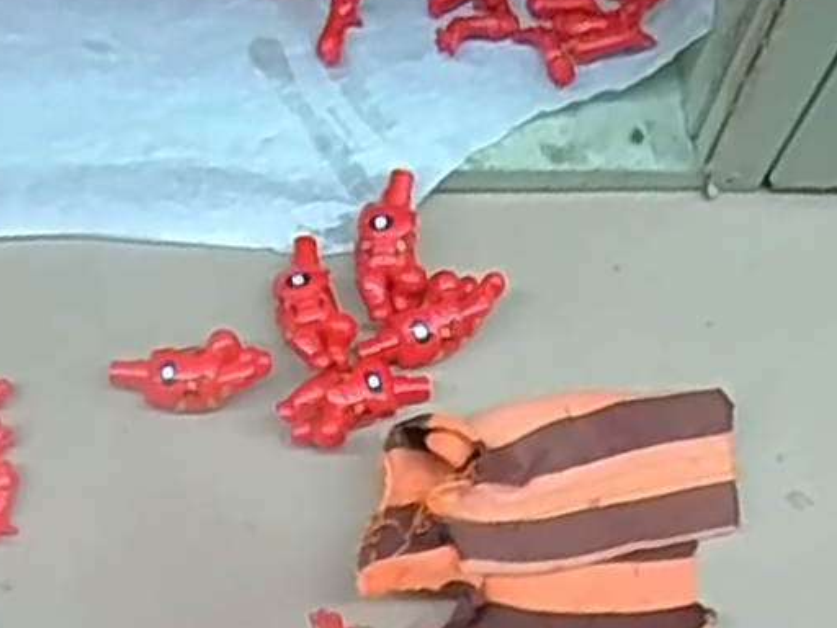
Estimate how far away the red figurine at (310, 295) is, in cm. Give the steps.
Edges: (292, 245), (347, 358)
True size ~ 3.4 cm
Size in the image = sqrt((347 - 292)**2 + (358 - 245)**2) = 126 px
Focal length ~ 1210 px
Distance from the camera = focal length * true size / size in the image = 1210 * 3.4 / 126 = 32.7 cm
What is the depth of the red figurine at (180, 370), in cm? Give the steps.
Edges: (129, 390), (264, 349)
True size ~ 3.8 cm
Size in the image = sqrt((264 - 129)**2 + (390 - 349)**2) = 141 px
Distance from the camera = focal length * true size / size in the image = 1210 * 3.8 / 141 = 32.6 cm
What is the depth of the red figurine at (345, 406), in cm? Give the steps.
Edges: (292, 442), (422, 375)
True size ~ 3.9 cm
Size in the image = sqrt((422 - 292)**2 + (442 - 375)**2) = 146 px
Distance from the camera = focal length * true size / size in the image = 1210 * 3.9 / 146 = 32.3 cm
